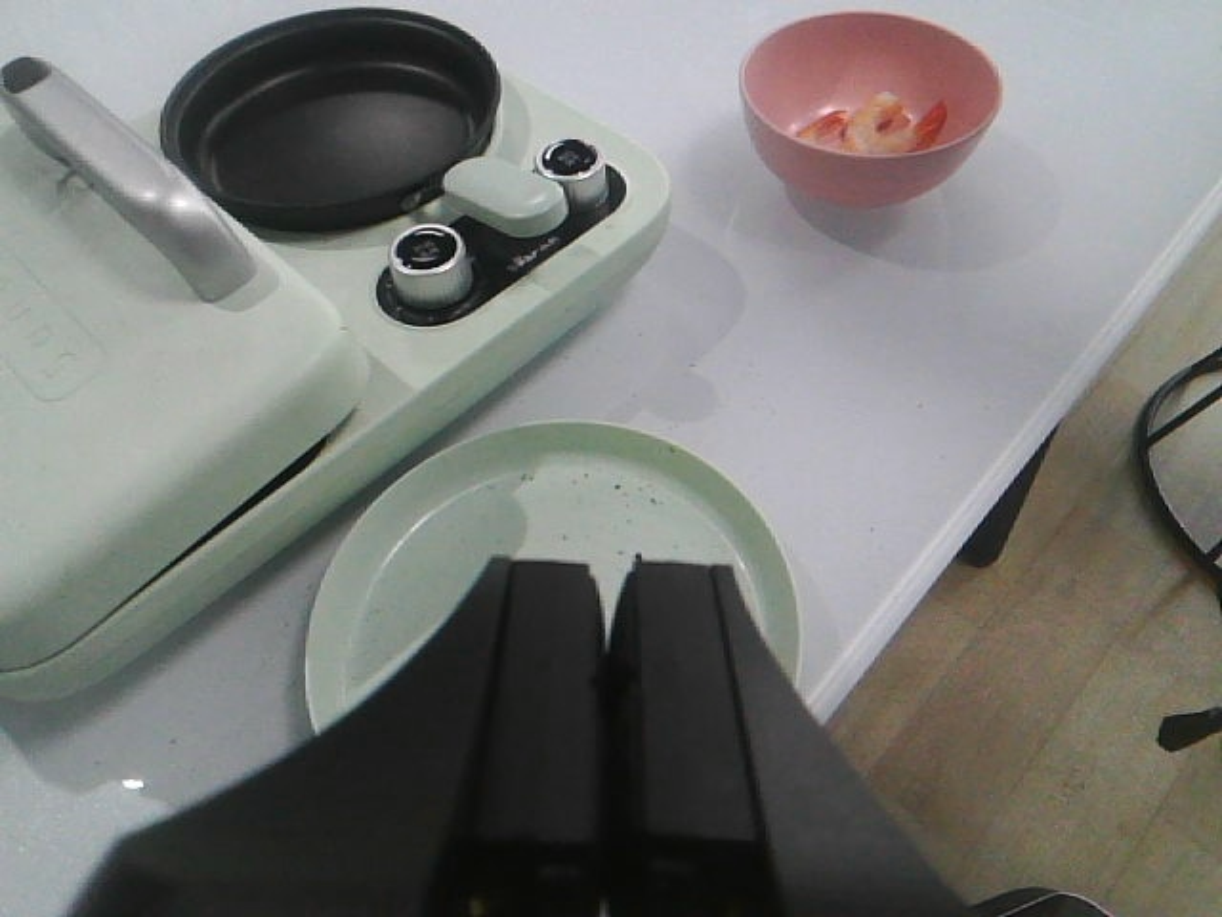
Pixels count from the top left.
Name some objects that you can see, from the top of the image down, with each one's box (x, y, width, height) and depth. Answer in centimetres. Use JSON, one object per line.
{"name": "black round pan", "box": [160, 8, 340, 223], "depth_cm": 49.8}
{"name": "pink bowl", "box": [739, 13, 262, 195], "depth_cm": 54.0}
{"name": "shrimp", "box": [798, 92, 149, 63], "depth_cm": 54.1}
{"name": "pale green plate", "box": [306, 422, 494, 308], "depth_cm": 40.5}

